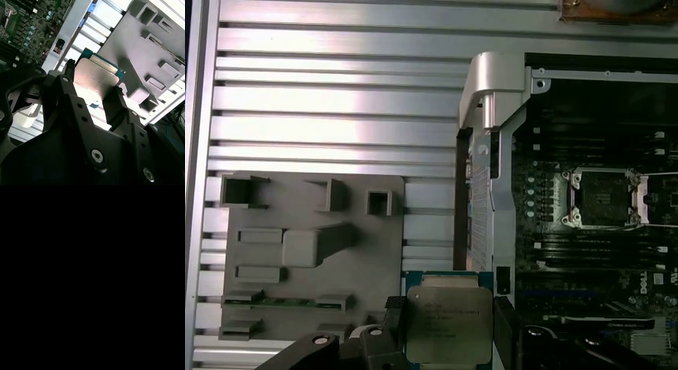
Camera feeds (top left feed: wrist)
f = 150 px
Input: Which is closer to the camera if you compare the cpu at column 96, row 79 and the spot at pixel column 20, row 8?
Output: It looks like the cpu at column 96, row 79 is nearer.
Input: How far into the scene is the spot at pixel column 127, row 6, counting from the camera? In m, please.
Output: 0.319 metres.
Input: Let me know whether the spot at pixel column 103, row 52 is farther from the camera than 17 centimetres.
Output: yes
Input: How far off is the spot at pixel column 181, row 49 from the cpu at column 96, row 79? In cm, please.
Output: 31.4 centimetres
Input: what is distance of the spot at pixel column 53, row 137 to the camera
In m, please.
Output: I'd estimate 0.069 metres.
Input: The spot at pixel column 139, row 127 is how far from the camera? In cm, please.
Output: Roughly 10.2 centimetres.
